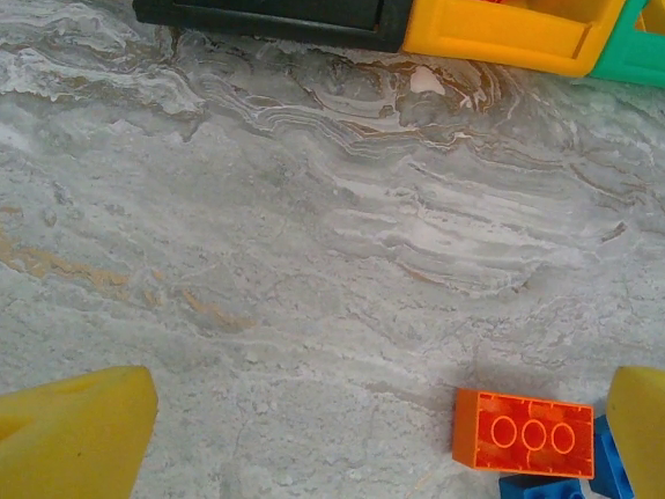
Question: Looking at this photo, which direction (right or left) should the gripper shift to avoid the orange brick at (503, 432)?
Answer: Left

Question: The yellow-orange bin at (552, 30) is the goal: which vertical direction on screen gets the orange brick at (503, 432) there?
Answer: Up

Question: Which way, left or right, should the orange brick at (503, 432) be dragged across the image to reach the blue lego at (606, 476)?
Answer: Right

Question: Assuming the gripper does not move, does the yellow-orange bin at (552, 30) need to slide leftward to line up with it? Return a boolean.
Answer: True

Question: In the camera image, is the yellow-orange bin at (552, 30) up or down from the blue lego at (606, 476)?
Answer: Up

